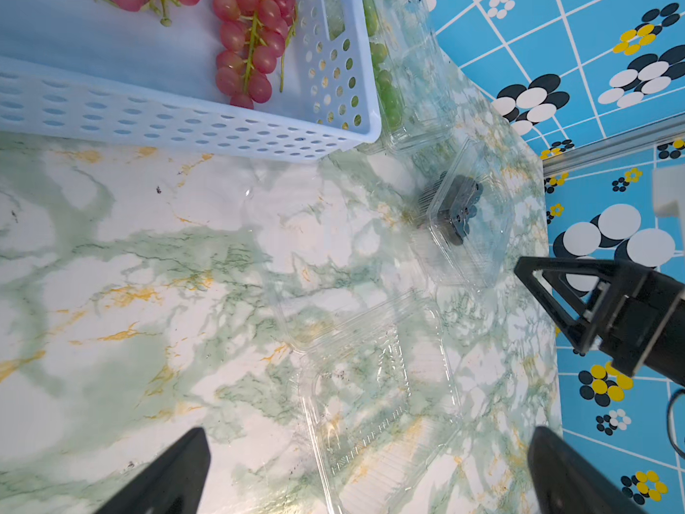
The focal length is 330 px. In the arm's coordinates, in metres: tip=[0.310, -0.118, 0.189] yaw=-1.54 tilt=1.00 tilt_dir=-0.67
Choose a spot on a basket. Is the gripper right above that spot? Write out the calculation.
Basket: at (1, 72)
Spot straight below the gripper: (174, 387)
Error right in the picture ≈ -0.095 m
Error up in the picture ≈ 0.119 m
Picture right, in the arm's axes = (cos(yaw), sin(yaw)) = (cos(-1.54), sin(-1.54)) = (0.031, -1.000)
Picture up, in the arm's axes = (-sin(yaw), cos(yaw)) = (1.000, 0.031)
Move = error right × picture right + error up × picture up = -0.095 × (0.031, -1.000) + 0.119 × (1.000, 0.031) = (0.116, 0.099) m
New position = tip + move = (0.310, -0.118) + (0.116, 0.099) = (0.426, -0.019) m
Length of the move = √(0.116² + 0.099²) = 0.153 m
Lined up (within 0.02 m)? 0.153 ≥ 0.02, so no
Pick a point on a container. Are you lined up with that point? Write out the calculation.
Container: at (465, 204)
Spot straight below the gripper: (174, 387)
Error right in the picture ≈ 0.302 m
Error up in the picture ≈ 0.188 m
Picture right, in the arm's axes = (cos(yaw), sin(yaw)) = (cos(-1.54), sin(-1.54)) = (0.031, -1.000)
Picture up, in the arm's axes = (-sin(yaw), cos(yaw)) = (1.000, 0.031)
Move = error right × picture right + error up × picture up = 0.302 × (0.031, -1.000) + 0.188 × (1.000, 0.031) = (0.197, -0.296) m
New position = tip + move = (0.310, -0.118) + (0.197, -0.296) = (0.507, -0.414) m
Length of the move = √(0.197² + (-0.296)²) = 0.356 m
Lined up (within 0.02 m)? 0.356 ≥ 0.02, so no
